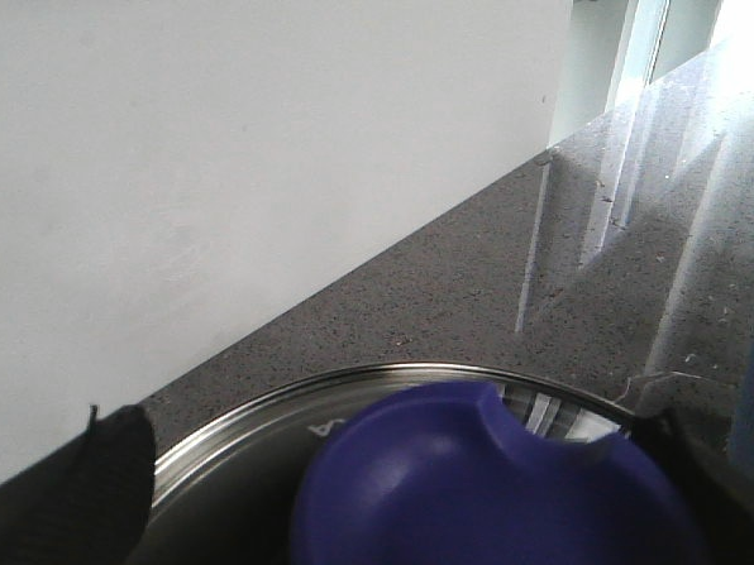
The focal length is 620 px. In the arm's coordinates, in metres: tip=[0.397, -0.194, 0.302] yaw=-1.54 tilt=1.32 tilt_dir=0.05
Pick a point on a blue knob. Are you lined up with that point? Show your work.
Blue knob: pixel (494, 507)
Going straight down, the gripper lands at: (390, 455)
Error right in the picture ≈ 0.018 m
Error up in the picture ≈ -0.015 m
Picture right, in the arm's axes = (cos(yaw), sin(yaw)) = (cos(-1.54), sin(-1.54)) = (0.031, -1.000)
Picture up, in the arm's axes = (-sin(yaw), cos(yaw)) = (1.000, 0.031)
Move = error right * picture right + error up * picture up = 0.018 * (0.031, -1.000) + (-0.015) * (1.000, 0.031) = (-0.014, -0.018) m
New position = tip + move = (0.397, -0.194) + (-0.014, -0.018) = (0.383, -0.212) m
Distance to move = sqrt((-0.014)^2 + (-0.018)^2) = 0.023 m
Lined up (within 0.02 m)? 0.023 >= 0.02, so no
